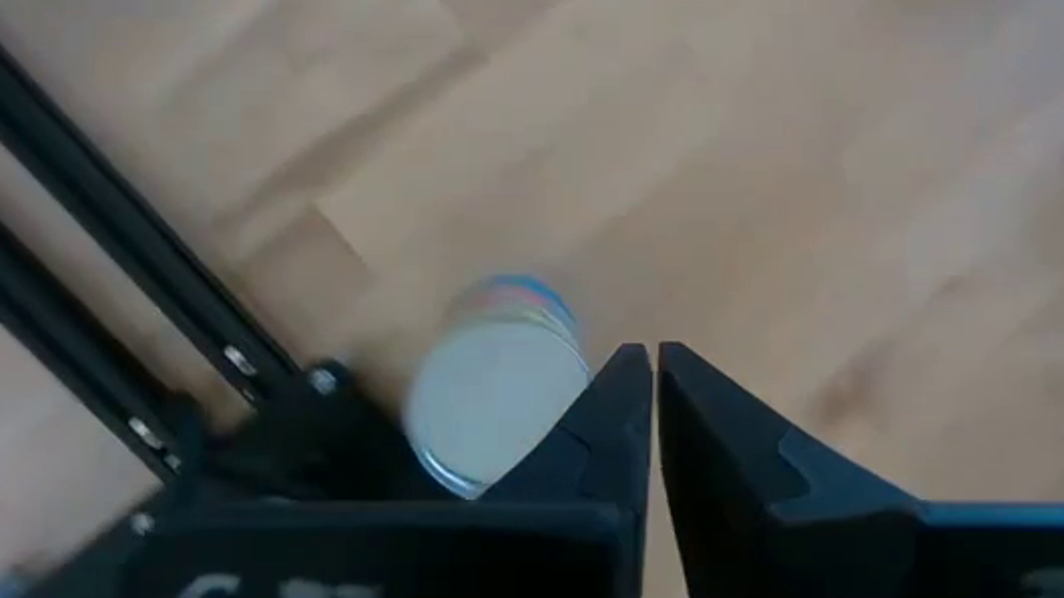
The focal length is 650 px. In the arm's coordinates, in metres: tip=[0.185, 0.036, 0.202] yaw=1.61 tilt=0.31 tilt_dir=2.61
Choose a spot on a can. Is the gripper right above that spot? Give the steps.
Can: at (504, 374)
Where the gripper would land: (531, 258)
Gap right in the image: about -0.018 m
Gap up in the image: about -0.031 m
Image right, in the arm's axes = (cos(yaw), sin(yaw)) = (cos(1.61), sin(1.61)) = (-0.039, 0.999)
Image up, in the arm's axes = (-sin(yaw), cos(yaw)) = (-0.999, -0.039)
Move = gap right * image right + gap up * image up = -0.018 * (-0.039, 0.999) + (-0.031) * (-0.999, -0.039) = (0.032, -0.017) m
Target = tip + move = (0.185, 0.036) + (0.032, -0.017) = (0.217, 0.019) m
Distance to move = sqrt(0.032^2 + (-0.017)^2) = 0.036 m
Lined up (within 0.02 m)? 0.036 >= 0.02, so no
